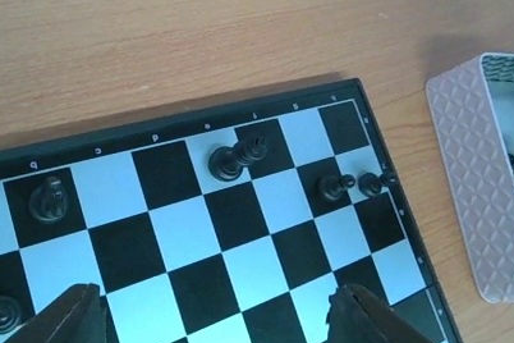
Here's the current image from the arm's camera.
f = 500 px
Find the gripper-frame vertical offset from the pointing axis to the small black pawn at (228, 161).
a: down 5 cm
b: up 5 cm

a

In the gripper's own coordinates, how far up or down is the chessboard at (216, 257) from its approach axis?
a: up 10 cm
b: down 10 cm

b

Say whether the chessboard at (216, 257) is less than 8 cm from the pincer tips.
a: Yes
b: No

b

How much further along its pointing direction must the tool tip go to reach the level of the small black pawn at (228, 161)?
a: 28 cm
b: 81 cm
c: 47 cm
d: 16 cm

d

